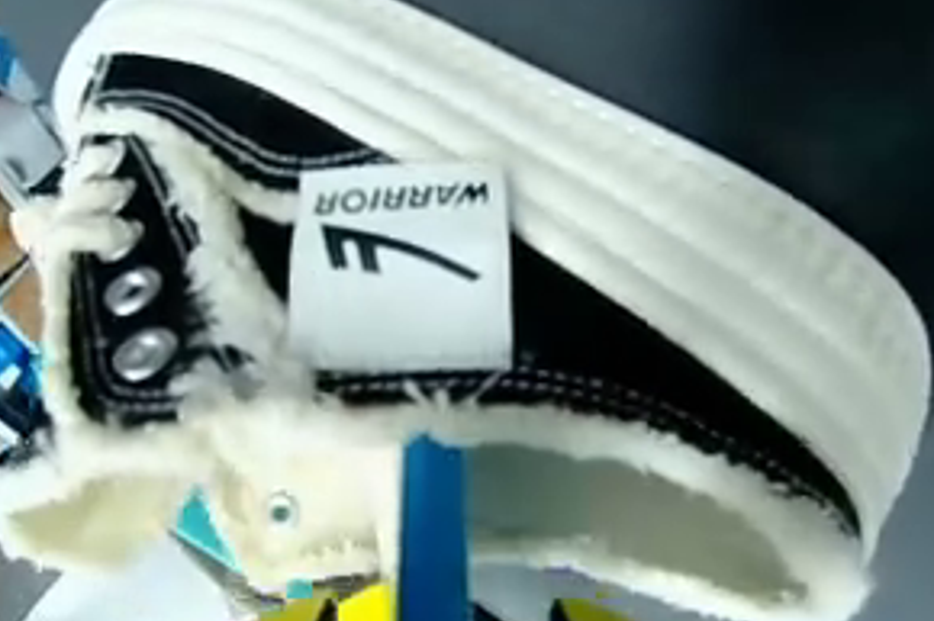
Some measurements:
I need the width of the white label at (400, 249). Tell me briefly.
The physical width of the white label at (400, 249) comes out to 3.4cm.

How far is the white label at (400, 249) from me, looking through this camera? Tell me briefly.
The white label at (400, 249) appears at a camera distance of 10.4cm.

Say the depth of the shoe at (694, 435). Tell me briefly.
The z-distance from the camera to the shoe at (694, 435) is 8.8cm.

